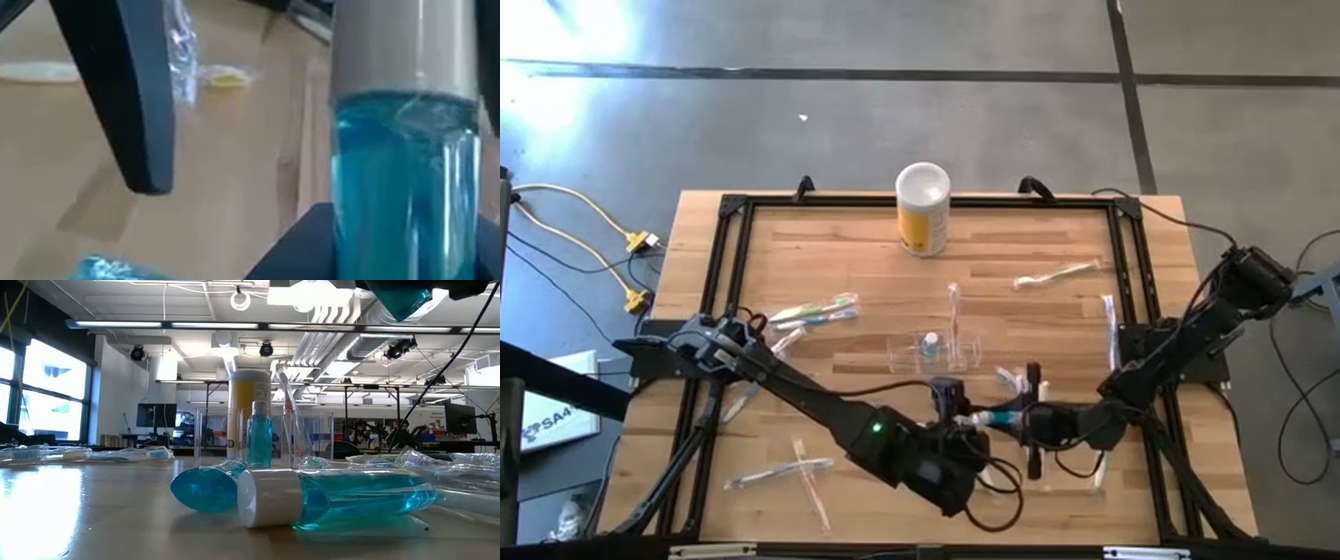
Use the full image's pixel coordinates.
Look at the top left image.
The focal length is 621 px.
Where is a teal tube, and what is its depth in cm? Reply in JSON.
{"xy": [409, 223], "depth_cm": 8.0}
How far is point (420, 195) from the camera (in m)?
0.08
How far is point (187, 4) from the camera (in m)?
0.57
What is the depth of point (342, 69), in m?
0.09
